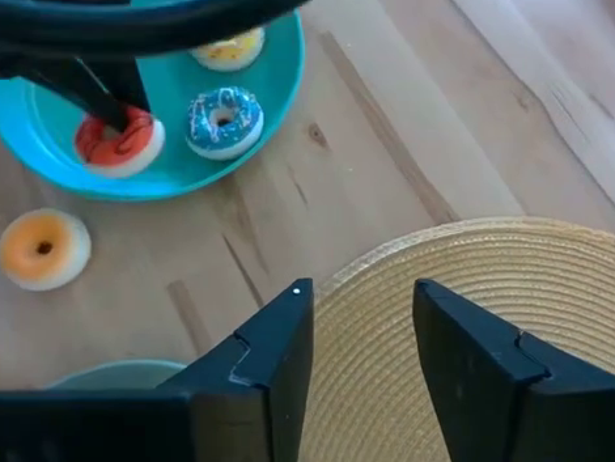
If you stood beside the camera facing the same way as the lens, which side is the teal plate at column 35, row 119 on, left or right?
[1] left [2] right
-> 1
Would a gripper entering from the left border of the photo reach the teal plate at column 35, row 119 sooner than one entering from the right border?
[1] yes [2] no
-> 1
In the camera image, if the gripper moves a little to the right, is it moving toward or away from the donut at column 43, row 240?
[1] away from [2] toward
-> 1
